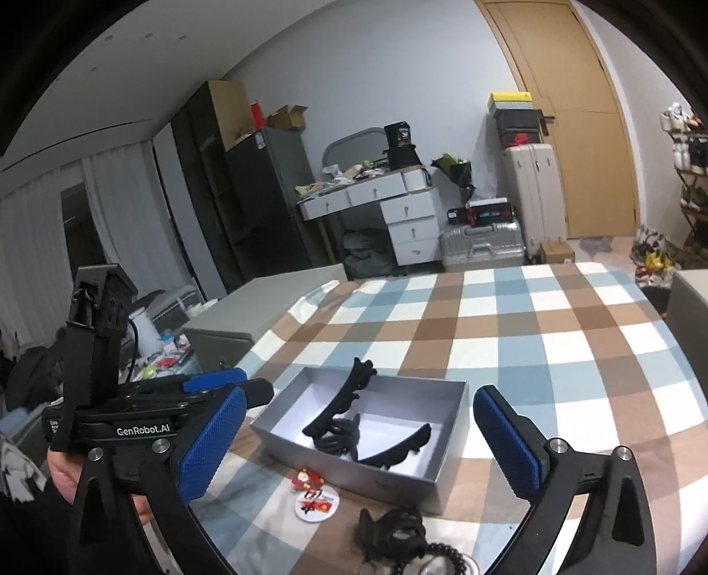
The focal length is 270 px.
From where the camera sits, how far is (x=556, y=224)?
4.110ft

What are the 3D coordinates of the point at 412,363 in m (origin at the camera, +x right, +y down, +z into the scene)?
(0.068, 0.074, 0.353)

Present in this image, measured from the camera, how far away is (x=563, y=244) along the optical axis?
1191 mm

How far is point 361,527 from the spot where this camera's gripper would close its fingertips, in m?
0.111

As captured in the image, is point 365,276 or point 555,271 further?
point 365,276

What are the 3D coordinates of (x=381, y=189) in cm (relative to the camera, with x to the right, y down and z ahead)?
(13.1, -75.0, 162.9)

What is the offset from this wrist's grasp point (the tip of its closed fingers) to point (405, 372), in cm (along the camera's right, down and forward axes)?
(5.6, 4.7, 21.1)

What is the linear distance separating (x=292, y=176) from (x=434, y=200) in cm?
113.2

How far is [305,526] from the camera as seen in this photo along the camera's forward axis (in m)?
0.177

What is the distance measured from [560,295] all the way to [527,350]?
163 mm

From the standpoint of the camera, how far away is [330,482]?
0.213m

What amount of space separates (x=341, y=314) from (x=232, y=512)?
0.427 meters

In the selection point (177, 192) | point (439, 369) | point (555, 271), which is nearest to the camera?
point (439, 369)

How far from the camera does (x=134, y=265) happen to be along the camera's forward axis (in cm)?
233.3

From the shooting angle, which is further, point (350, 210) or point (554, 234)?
point (350, 210)

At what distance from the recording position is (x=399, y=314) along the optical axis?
0.487 meters

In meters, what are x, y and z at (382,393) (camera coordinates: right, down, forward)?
(0.022, 0.085, 0.260)

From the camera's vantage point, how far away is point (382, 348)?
407mm

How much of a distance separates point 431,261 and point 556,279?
4.483 feet

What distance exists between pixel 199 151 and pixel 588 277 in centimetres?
301.3

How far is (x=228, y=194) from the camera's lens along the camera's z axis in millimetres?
2189

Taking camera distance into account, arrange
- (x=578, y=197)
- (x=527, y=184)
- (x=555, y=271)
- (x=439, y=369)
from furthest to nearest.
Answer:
(x=578, y=197) > (x=527, y=184) > (x=555, y=271) > (x=439, y=369)

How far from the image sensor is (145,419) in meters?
0.099

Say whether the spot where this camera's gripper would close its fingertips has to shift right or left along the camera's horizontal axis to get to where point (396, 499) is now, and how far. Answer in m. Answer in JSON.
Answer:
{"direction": "right", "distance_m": 0.026}

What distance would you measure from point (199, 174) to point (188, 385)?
9.334 feet

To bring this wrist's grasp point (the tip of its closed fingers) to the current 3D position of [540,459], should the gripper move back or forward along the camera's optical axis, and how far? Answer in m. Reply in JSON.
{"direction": "back", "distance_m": 0.072}

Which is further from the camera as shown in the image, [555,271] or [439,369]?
[555,271]
